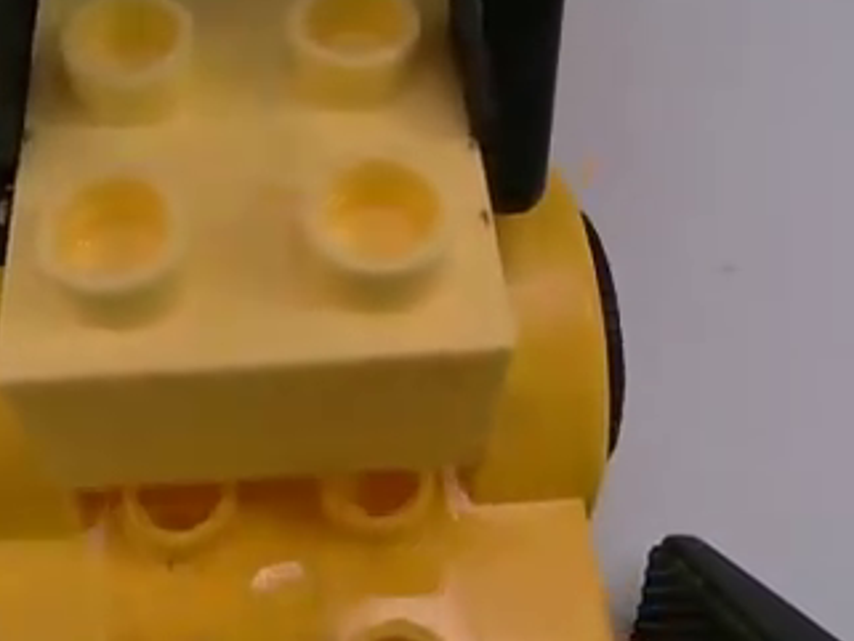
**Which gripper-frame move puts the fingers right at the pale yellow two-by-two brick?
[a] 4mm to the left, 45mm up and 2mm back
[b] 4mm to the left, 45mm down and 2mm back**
a

